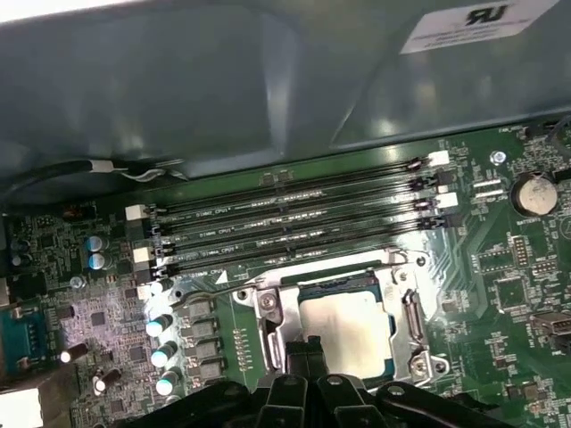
- Give me the range from the camera to the spot at pixel 224,53.
- 7.6 centimeters
- At what distance from the camera does the cpu cover at pixel 411,309 appear?
- 17.8 centimeters
- Along the viewing direction, how far away is the spot at pixel 32,346?
- 17.2 centimeters
- When you look at this picture and think about how far things are from the camera, which would you say is nearer, the spot at pixel 525,249 or the spot at pixel 20,92?
- the spot at pixel 20,92
